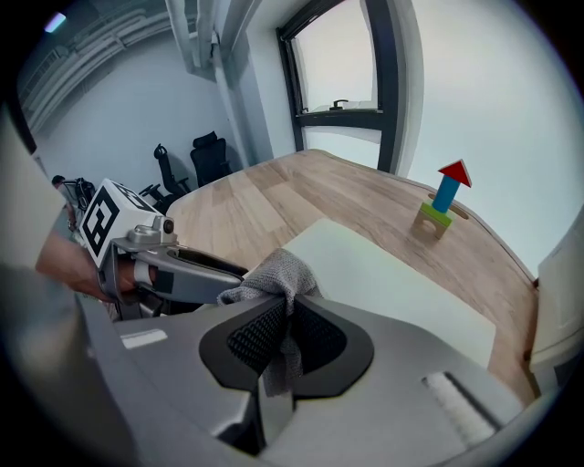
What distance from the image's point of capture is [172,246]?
0.136 metres

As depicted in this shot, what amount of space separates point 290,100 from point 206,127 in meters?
1.178

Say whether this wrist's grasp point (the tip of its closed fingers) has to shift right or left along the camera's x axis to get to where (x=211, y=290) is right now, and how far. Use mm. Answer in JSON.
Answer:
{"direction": "left", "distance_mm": 61}

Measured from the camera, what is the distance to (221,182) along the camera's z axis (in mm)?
535

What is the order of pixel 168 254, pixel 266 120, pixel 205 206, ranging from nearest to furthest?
1. pixel 168 254
2. pixel 205 206
3. pixel 266 120

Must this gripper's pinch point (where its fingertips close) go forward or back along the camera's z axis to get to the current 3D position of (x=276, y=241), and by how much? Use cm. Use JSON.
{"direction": "forward", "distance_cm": 13.9}

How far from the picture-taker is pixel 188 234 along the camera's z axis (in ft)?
1.003

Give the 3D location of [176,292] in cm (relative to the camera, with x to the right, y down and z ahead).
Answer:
(-9.5, 5.2, 8.7)

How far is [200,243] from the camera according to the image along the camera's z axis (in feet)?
0.902

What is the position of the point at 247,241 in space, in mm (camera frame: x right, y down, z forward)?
(-87, 24, 255)

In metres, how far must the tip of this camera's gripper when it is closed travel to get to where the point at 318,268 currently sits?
0.040

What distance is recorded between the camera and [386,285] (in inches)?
3.97

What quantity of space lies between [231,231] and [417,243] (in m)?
0.359

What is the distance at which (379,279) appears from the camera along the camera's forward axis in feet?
0.349

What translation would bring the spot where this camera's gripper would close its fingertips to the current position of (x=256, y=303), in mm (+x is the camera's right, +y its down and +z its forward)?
(-17, -3, -23)

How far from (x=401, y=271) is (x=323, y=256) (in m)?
0.077

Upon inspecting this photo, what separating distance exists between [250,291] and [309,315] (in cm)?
5.0

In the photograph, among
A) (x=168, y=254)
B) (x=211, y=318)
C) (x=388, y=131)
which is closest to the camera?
(x=211, y=318)

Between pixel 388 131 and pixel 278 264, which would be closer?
pixel 278 264

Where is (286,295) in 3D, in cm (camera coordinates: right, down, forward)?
(-0.5, 5.2, 10.1)

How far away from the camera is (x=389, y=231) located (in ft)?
0.702

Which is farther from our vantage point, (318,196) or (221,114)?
(221,114)

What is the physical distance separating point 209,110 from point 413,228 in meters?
2.187

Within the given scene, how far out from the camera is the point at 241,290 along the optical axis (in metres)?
0.104

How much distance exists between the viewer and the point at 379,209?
0.853ft

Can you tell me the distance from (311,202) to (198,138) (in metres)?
1.940

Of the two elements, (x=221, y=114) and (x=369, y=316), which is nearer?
(x=369, y=316)
